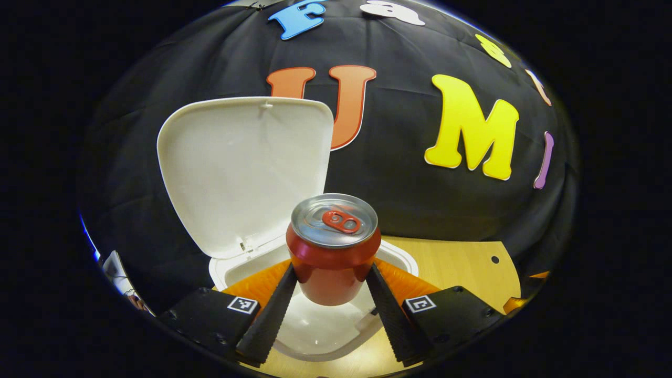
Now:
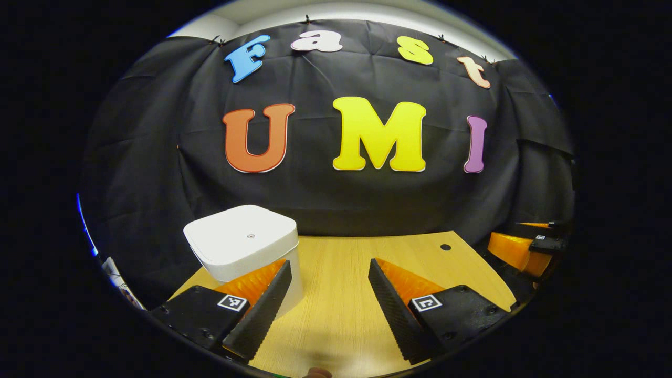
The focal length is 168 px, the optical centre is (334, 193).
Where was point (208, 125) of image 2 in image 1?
[245, 87]
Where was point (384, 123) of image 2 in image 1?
[485, 117]
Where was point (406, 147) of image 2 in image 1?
[500, 150]
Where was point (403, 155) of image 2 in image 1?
[496, 159]
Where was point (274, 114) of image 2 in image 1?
[346, 77]
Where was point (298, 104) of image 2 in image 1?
[381, 71]
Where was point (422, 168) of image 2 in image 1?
[507, 177]
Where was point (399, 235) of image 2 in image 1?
[458, 242]
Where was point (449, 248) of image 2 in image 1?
[498, 260]
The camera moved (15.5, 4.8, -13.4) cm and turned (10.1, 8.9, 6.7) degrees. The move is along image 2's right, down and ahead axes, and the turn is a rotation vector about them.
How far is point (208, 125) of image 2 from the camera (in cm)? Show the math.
Same point in image 1: (245, 87)
Lens distortion: too large to triangulate
Depth: about 50.1 cm
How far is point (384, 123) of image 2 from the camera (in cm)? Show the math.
Same point in image 1: (485, 117)
Lens distortion: too large to triangulate
Depth: about 49.2 cm
